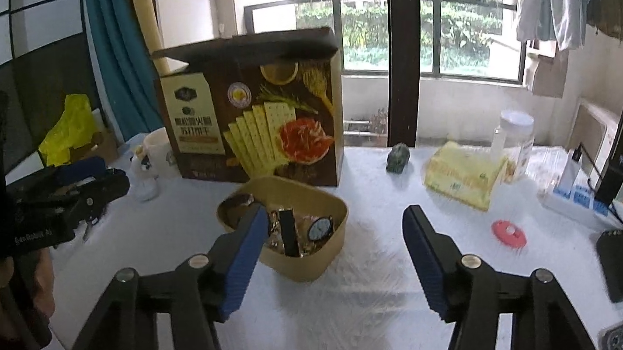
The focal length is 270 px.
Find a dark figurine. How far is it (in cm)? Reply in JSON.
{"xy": [398, 157], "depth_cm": 46.6}
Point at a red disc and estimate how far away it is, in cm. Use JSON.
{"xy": [507, 232], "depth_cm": 29.3}
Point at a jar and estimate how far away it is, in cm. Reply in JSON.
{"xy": [514, 138], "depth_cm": 36.6}
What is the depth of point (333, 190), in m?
0.442
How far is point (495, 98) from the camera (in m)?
1.774
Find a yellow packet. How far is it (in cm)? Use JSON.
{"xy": [462, 177], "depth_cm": 37.4}
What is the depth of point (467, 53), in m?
1.884
